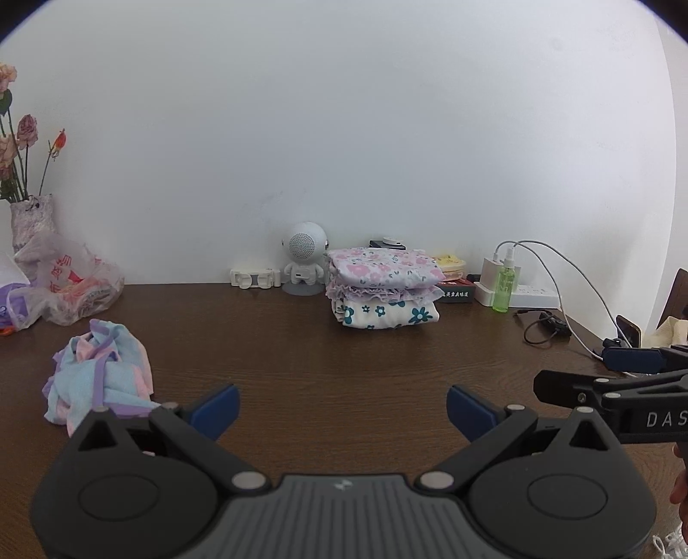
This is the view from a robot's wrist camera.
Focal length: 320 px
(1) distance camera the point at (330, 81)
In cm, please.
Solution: 49.8 cm or so.
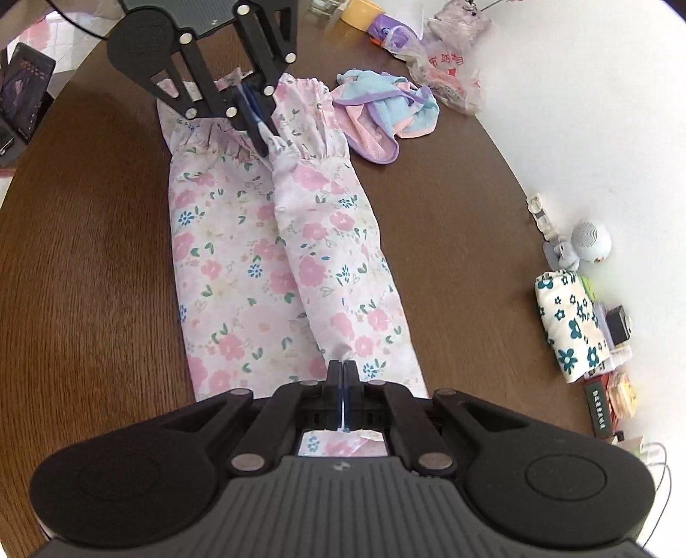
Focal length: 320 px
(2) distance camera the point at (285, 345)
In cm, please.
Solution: 18.7 cm or so.
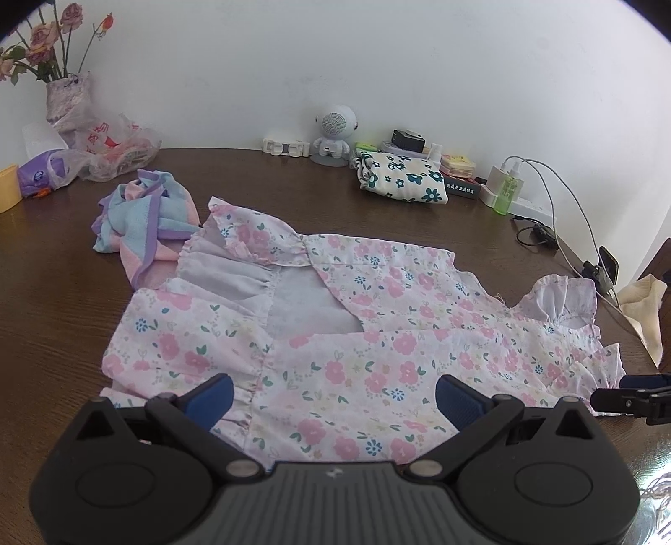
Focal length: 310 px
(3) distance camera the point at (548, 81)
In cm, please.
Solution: 47.1 cm or so.
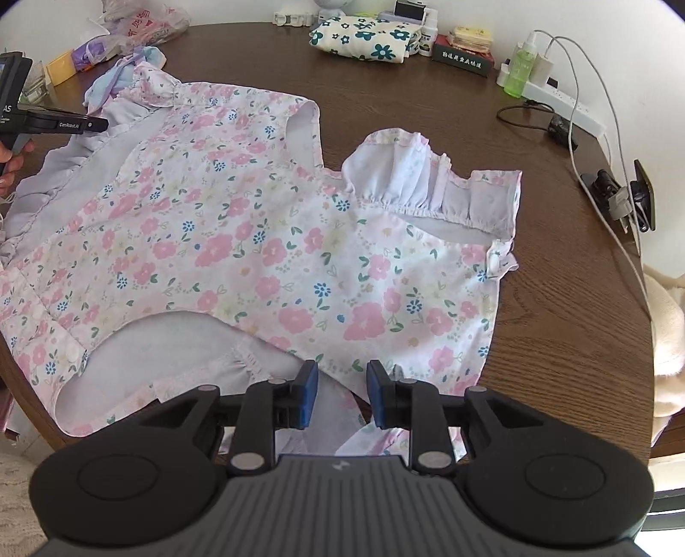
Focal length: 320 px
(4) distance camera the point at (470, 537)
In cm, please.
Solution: 3.5 cm or so.
